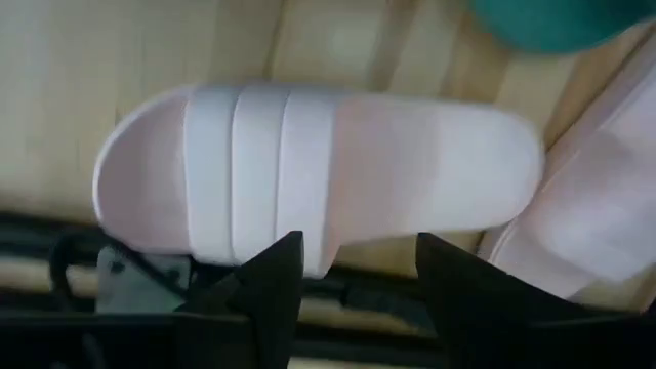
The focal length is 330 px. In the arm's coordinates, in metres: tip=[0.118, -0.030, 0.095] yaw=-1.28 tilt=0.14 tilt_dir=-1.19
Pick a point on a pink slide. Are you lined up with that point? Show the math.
Pink slide: pixel (319, 168)
Going straight down, the gripper lands at: (339, 195)
Offset right in the picture ≈ -0.010 m
Offset up in the picture ≈ 0.013 m
Picture right, in the arm's axes = (cos(yaw), sin(yaw)) = (cos(-1.28), sin(-1.28)) = (0.287, -0.958)
Picture up, in the arm's axes = (-sin(yaw), cos(yaw)) = (0.958, 0.287)
Move = offset right · picture right + offset up · picture up = -0.010 · (0.287, -0.958) + 0.013 · (0.958, 0.287) = (0.010, 0.013) m
Goal = tip + move = (0.118, -0.030) + (0.010, 0.013) = (0.128, -0.017) m
Distance to move = √(0.010² + 0.013²) = 0.016 m
Lined up (within 0.02 m)? 0.016 < 0.02, so yes
